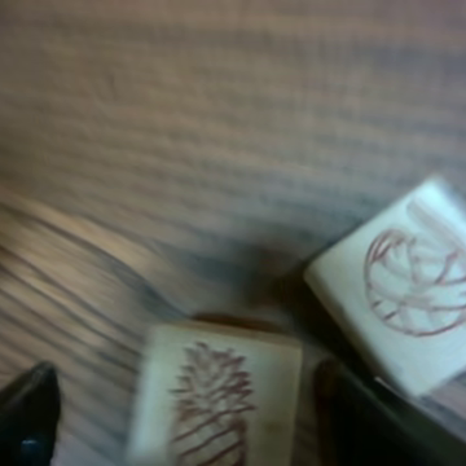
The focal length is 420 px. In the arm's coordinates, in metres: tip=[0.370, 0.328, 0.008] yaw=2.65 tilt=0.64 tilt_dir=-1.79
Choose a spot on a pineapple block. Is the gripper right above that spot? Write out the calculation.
Pineapple block: pixel (216, 376)
Spot straight below the gripper: (192, 385)
Error right in the picture ≈ 0.008 m
Error up in the picture ≈ 0.004 m
Picture right, in the arm's axes = (cos(yaw), sin(yaw)) = (cos(2.65), sin(2.65)) = (-0.882, 0.472)
Picture up, in the arm's axes = (-sin(yaw), cos(yaw)) = (-0.472, -0.882)
Move = error right × picture right + error up × picture up = 0.008 × (-0.882, 0.472) + 0.004 × (-0.472, -0.882) = (-0.009, 0.000) m
New position = tip + move = (0.370, 0.328) + (-0.009, 0.000) = (0.361, 0.328) m
Length of the move = √((-0.009)² + 0.000²) = 0.009 m
Lined up (within 0.02 m)? 0.009 < 0.02, so yes
